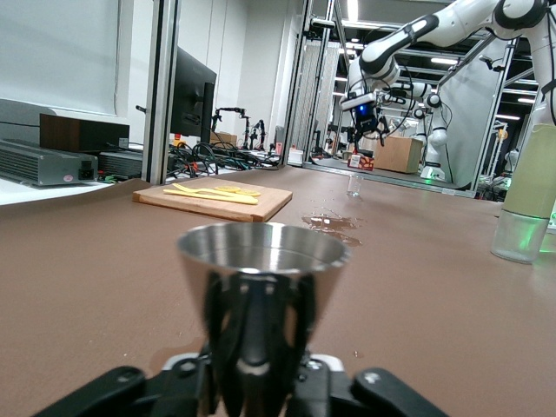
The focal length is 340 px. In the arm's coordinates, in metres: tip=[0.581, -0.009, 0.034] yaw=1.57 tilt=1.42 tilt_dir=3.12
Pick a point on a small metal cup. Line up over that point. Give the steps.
Small metal cup: pixel (261, 260)
Where the gripper would land: (259, 339)
Gap right in the picture ≈ -0.004 m
Gap up in the picture ≈ -0.012 m (as if seen from straight overhead; perspective puts the point's pixel above the landing spot)
Picture right, in the arm's axes = (cos(yaw), sin(yaw)) = (cos(1.57), sin(1.57)) = (0.001, 1.000)
Picture up, in the arm's axes = (-sin(yaw), cos(yaw)) = (-1.000, 0.001)
Move = gap right × picture right + gap up × picture up = -0.004 × (0.001, 1.000) + (-0.012) × (-1.000, 0.001) = (0.012, -0.004) m
Target = tip + move = (0.581, -0.009) + (0.012, -0.004) = (0.593, -0.013) m
Distance to move = √(0.012² + (-0.004)²) = 0.013 m
Already lined up (within 0.02 m)? 0.013 < 0.02, so yes
